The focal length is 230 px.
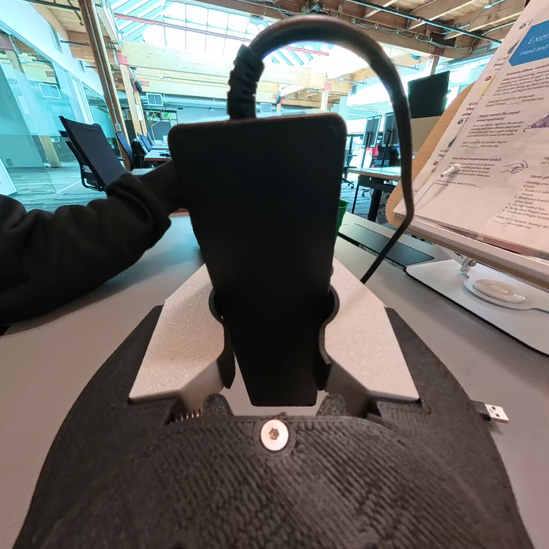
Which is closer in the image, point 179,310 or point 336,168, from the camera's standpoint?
point 336,168

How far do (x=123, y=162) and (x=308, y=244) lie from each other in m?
5.087

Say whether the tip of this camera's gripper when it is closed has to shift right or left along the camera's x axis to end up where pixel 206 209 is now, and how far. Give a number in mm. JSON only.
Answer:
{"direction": "left", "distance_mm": 22}

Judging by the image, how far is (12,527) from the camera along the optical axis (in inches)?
5.38

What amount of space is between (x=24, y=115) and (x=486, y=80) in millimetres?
6070

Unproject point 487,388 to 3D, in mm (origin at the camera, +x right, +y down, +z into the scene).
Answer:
(208, 111, 225)

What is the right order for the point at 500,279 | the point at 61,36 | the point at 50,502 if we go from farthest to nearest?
the point at 61,36, the point at 500,279, the point at 50,502

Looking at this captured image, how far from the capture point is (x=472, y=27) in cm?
487.8

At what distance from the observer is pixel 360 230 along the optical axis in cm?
62.5

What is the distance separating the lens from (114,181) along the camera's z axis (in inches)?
13.02

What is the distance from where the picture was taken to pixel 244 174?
6.8 cm

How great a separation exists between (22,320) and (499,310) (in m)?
0.631

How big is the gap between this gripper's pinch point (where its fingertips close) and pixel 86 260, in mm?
293

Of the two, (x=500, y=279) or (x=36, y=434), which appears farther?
(x=500, y=279)

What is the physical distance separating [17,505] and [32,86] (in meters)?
6.577

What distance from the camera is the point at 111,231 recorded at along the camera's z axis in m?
0.320

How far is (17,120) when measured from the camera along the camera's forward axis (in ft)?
12.291

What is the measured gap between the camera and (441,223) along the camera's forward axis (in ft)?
1.017

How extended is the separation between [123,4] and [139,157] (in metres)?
2.917

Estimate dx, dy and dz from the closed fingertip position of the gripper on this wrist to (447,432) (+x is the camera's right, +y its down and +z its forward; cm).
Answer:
(4.1, 5.1, -9.9)

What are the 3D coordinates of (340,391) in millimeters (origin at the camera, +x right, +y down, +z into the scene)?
(20, 35, 69)

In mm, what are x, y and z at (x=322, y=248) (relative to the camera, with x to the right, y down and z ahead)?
(17, -9, 81)

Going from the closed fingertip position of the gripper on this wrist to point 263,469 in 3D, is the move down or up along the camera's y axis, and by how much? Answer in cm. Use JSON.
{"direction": "down", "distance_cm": 5.2}

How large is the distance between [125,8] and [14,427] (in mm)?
6798

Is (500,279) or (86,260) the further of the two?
(500,279)

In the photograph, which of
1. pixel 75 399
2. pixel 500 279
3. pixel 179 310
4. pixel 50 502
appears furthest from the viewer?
pixel 500 279

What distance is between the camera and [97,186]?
3478 mm
